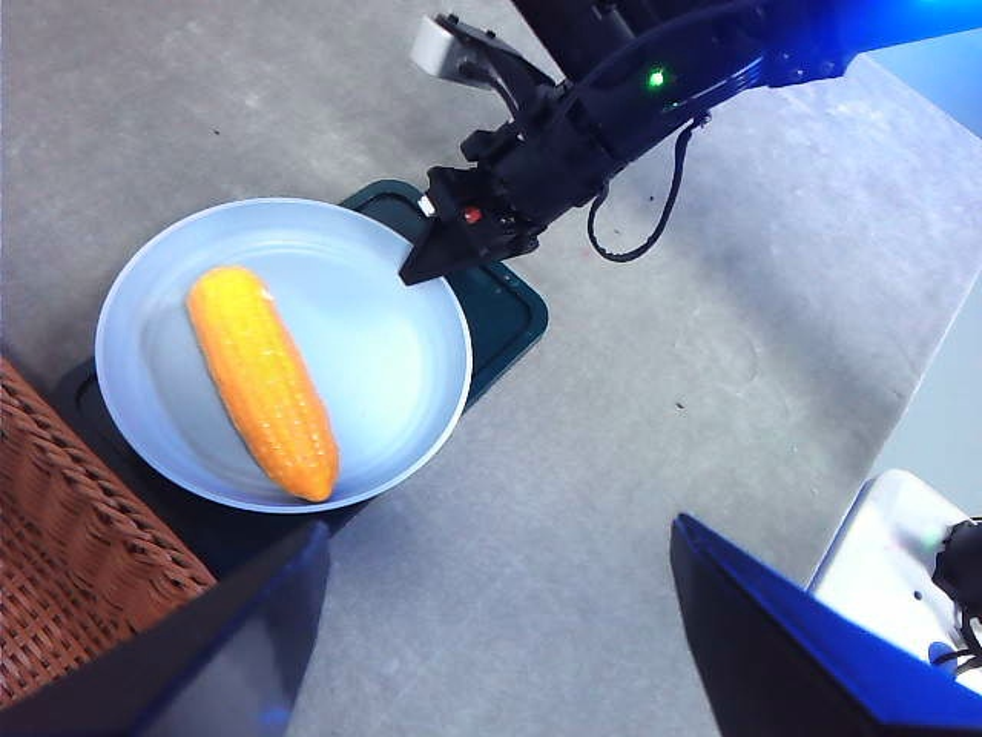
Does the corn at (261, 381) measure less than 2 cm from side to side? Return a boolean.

False

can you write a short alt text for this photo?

a yellow-orange ear of corn in a pale round dish, with a black robot arm reaching in at the rim.

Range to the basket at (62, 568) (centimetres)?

33.6

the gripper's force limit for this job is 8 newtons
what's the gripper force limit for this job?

it's 8 newtons.

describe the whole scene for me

a pale round dish holding an ear of corn sits on top of a dark green tray on a grey surface. a black robot arm with a green light comes in from the top right, and a brown woven basket is partly visible on the left. two dark gripper fingers poke in from the bottom of the frame.

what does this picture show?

it shows a wrist camera view of a grey surface with a corn cob in a light-coloured dish, a second black robot arm beside it and part of a woven basket.

